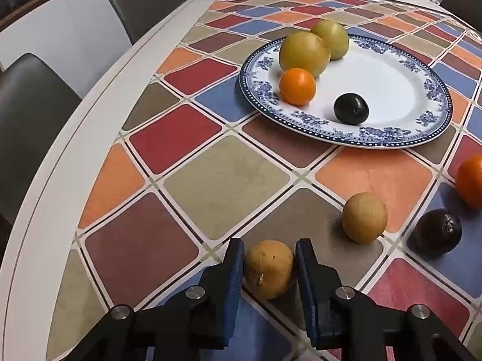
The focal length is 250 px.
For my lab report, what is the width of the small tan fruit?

0.8 inches

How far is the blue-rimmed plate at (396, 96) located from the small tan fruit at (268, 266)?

8.0 inches

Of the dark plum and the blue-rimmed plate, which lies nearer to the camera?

The dark plum

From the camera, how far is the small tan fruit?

4.1 inches

